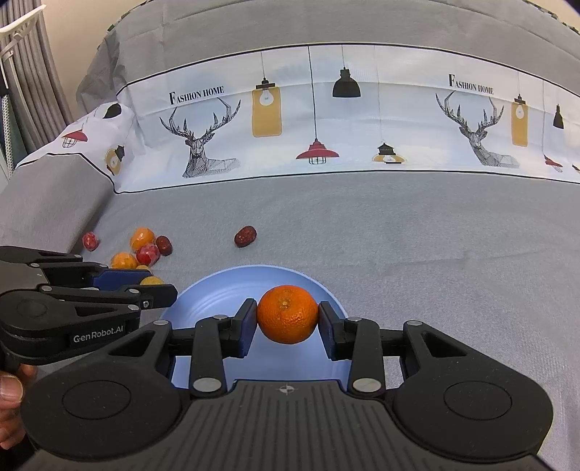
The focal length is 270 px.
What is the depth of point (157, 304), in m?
0.184
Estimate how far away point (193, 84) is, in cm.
50.3
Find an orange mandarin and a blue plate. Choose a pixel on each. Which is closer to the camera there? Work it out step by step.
Orange mandarin: pixel (287, 314), depth ≈ 12.4 cm
Blue plate: pixel (218, 294), depth ≈ 29.9 cm
Compare the depths: 12.4 < 29.9
Closer to the camera: orange mandarin
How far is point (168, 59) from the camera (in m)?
0.466
